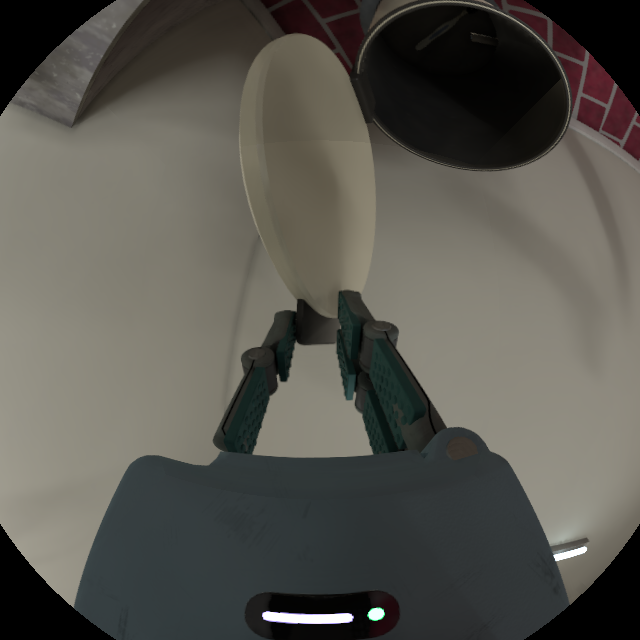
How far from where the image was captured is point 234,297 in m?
0.65

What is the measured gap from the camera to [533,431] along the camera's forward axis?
1.121ft

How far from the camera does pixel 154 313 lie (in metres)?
0.41

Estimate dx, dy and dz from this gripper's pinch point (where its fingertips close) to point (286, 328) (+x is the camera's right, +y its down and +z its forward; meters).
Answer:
(-0.016, -0.005, -0.011)

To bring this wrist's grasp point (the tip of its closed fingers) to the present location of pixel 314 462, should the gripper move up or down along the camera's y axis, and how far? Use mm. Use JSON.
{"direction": "down", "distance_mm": 19}

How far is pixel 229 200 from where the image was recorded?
534 millimetres

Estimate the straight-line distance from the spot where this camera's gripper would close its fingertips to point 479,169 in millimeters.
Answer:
329

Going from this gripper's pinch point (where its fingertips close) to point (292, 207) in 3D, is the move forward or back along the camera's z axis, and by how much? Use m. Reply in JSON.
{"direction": "back", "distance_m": 0.036}

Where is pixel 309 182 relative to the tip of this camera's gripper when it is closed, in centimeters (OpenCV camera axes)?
(-0.4, -8.1, -2.6)

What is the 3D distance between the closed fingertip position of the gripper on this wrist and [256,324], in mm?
554

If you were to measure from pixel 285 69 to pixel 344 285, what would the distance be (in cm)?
15.4

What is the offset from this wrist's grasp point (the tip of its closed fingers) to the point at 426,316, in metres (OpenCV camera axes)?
(0.244, -0.018, 0.353)

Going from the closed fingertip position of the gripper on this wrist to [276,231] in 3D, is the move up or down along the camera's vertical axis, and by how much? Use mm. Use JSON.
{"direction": "up", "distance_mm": 46}

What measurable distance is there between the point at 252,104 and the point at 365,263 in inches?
7.85

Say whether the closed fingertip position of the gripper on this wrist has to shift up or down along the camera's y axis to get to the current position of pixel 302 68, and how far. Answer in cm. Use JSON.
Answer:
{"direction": "up", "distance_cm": 15.1}

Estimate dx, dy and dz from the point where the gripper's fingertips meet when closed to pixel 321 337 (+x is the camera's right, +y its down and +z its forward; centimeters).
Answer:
(0.3, 0.2, 2.7)

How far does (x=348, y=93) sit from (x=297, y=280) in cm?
19.9

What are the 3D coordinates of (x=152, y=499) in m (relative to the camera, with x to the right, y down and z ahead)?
(-0.028, 0.030, 0.023)

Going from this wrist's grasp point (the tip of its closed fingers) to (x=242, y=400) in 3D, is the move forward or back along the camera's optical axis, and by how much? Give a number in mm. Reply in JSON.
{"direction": "back", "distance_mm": 60}

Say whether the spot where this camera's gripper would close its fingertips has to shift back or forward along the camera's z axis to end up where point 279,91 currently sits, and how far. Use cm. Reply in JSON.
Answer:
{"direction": "back", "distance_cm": 6.6}
